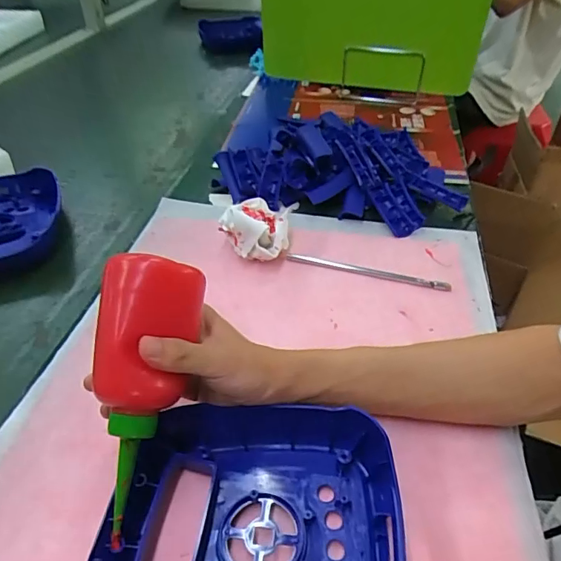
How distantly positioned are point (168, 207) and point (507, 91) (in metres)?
1.20

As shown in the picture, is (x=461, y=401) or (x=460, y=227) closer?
(x=461, y=401)

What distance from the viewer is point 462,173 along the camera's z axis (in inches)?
26.64

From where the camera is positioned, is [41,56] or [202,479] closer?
[202,479]

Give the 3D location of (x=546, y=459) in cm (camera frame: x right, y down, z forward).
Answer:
(30.2, 20.3, 52.9)

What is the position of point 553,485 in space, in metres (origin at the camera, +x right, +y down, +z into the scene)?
(0.300, 0.226, 0.513)

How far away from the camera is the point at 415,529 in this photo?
0.30m

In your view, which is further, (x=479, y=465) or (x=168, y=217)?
(x=168, y=217)

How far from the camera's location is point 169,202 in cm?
60.0

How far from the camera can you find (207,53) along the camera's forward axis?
1071mm

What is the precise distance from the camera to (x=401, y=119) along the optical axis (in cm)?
81.8

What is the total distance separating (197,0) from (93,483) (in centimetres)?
134.6

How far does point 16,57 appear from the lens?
1.01 metres

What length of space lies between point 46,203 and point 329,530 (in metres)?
0.53

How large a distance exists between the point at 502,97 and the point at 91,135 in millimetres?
1151

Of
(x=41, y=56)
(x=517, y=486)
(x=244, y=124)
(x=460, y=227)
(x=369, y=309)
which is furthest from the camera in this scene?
(x=41, y=56)

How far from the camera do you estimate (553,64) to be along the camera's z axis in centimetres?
138.0

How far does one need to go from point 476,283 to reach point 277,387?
278 millimetres

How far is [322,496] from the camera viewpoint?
32.6 cm

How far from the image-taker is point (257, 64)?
980 millimetres

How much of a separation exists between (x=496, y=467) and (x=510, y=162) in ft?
3.69

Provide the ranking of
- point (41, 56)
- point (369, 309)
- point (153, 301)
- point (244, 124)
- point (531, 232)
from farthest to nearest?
point (531, 232), point (41, 56), point (244, 124), point (369, 309), point (153, 301)

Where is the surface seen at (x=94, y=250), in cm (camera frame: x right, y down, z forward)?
(-21.7, -3.5, 54.3)
